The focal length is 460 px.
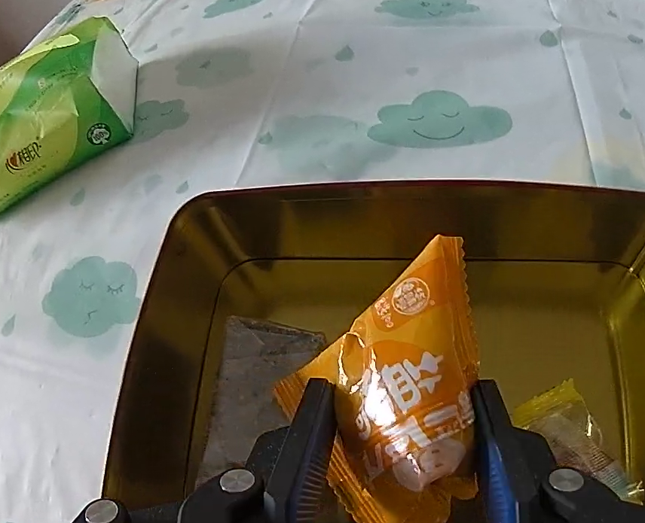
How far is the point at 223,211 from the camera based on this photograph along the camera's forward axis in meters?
0.161

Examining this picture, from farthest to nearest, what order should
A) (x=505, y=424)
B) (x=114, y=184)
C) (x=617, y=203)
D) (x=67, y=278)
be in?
1. (x=114, y=184)
2. (x=67, y=278)
3. (x=617, y=203)
4. (x=505, y=424)

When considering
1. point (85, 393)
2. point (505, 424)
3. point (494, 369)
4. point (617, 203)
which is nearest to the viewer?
point (505, 424)

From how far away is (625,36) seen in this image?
23.3cm

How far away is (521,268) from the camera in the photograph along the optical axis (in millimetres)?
166

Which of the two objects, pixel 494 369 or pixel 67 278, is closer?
pixel 494 369

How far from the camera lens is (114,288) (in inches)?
8.42

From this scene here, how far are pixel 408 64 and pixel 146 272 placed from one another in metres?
0.181

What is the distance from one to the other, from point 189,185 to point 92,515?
0.621ft

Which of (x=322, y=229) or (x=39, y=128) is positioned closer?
(x=322, y=229)

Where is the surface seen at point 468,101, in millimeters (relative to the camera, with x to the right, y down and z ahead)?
(74, -84, 224)

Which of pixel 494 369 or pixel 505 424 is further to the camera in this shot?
pixel 494 369

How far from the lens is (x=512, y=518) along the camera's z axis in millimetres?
64

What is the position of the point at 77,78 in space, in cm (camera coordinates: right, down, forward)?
(-14.7, -10.5, 23.0)

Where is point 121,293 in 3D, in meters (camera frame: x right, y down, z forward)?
(-0.098, 0.014, 0.211)

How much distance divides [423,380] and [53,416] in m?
0.183

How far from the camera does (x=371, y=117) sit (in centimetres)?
23.1

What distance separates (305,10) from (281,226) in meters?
0.219

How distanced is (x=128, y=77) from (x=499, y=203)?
0.272 meters

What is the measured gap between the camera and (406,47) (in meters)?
0.259

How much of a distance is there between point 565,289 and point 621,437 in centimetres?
6.1

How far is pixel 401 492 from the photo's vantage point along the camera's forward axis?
0.098 meters

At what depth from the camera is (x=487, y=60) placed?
0.239 m
